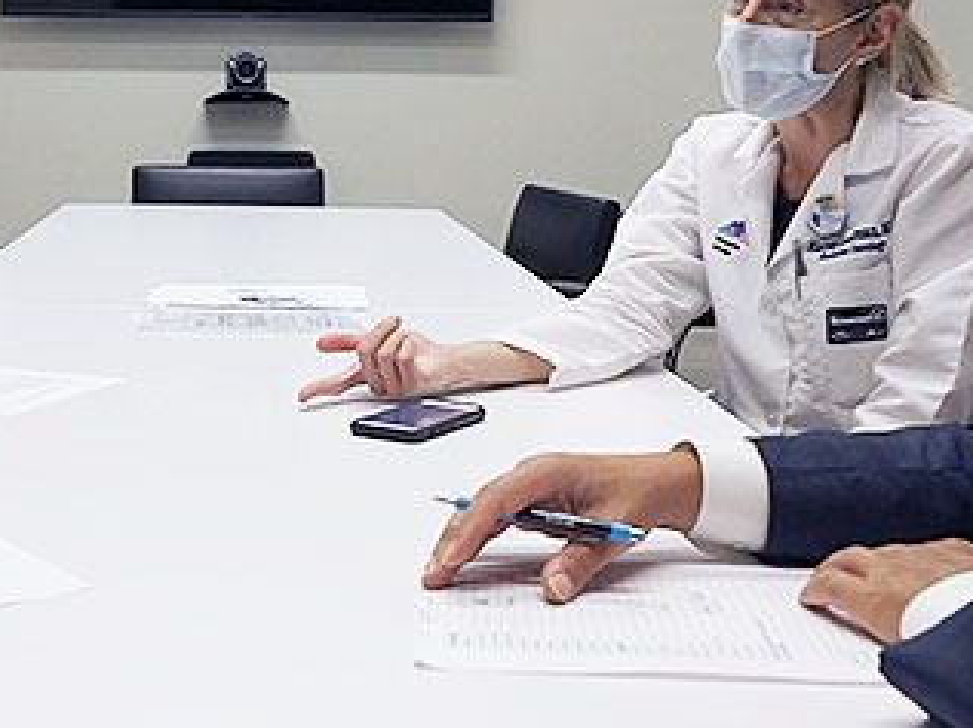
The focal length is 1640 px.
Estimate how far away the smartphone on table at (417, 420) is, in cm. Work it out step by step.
Endpoints: (348, 426), (484, 418)
Physical size ≈ 14.5 cm
Apparent size = √((484 − 348)² + (426 − 418)²) = 136 px
Depth = focal length × physical size / apparent size = 1640 × 14.5 / 136 = 174.9 cm
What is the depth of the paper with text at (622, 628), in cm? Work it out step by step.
Endpoints: (414, 634), (877, 648)
Physical size ≈ 31.6 cm
Apparent size = √((877 − 414)² + (648 − 634)²) = 463 px
Depth = focal length × physical size / apparent size = 1640 × 31.6 / 463 = 111.9 cm
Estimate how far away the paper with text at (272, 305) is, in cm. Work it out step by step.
Endpoints: (144, 309), (372, 309)
Physical size ≈ 35.4 cm
Apparent size = 372 − 144 = 228 px
Depth = focal length × physical size / apparent size = 1640 × 35.4 / 228 = 254.6 cm
